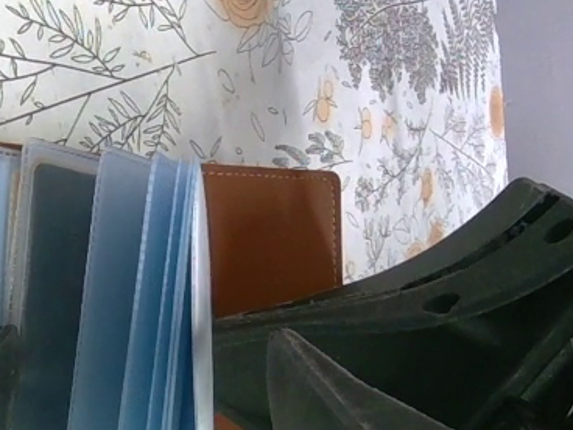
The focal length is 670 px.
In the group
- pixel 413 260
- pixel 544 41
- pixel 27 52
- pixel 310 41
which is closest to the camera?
pixel 27 52

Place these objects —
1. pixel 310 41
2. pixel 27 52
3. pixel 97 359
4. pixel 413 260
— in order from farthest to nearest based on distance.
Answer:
1. pixel 310 41
2. pixel 413 260
3. pixel 27 52
4. pixel 97 359

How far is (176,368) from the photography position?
13.7 cm

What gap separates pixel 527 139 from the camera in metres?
0.64

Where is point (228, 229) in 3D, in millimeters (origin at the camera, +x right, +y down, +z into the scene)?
(-19, 5, 210)

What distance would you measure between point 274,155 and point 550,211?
0.351 ft

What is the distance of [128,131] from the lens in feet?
0.63

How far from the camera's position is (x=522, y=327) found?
18.1 centimetres

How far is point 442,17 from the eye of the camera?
1.472 feet

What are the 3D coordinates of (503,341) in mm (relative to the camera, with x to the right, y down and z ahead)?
(54, 33, 183)

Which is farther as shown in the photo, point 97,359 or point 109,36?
point 109,36

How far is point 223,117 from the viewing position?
234mm

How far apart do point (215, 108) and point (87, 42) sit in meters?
0.06

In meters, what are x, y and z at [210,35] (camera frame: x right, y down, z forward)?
(-0.026, -0.060, 0.229)

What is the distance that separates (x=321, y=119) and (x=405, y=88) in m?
0.10

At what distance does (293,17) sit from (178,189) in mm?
161

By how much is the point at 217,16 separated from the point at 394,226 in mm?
179

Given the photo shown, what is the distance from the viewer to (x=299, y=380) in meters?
0.12

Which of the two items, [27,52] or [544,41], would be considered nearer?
[27,52]

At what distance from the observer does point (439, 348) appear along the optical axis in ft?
0.61

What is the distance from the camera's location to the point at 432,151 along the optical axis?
1.407ft

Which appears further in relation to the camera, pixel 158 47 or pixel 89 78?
pixel 158 47

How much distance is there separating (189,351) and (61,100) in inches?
2.99
